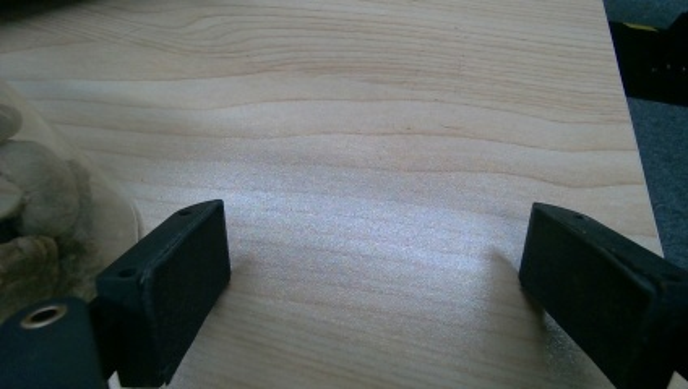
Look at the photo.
From where the picture was taken, the spot at <552, 260> is about 76 mm away.
From where the picture was taken, the spot at <520, 91> is about 134 mm away.
From where the picture was taken, the spot at <94, 18> is about 154 mm away.
From where the picture was taken, the spot at <18, 182> is about 71 mm away.
From where the picture was taken, the spot at <648, 203> is about 111 mm away.
From where the picture was taken, the spot at <70, 138> is about 123 mm away.
